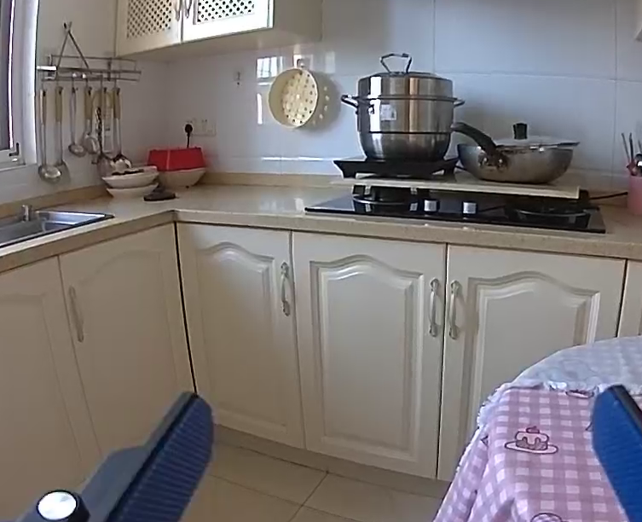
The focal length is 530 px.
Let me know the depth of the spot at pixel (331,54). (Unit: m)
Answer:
1.8
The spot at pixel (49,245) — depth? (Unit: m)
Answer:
1.1
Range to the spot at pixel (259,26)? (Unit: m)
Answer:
1.5
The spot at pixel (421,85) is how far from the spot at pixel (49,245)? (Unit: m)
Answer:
1.0
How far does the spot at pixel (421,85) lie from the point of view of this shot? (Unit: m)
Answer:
1.3
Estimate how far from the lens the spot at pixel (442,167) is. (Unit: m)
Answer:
1.4
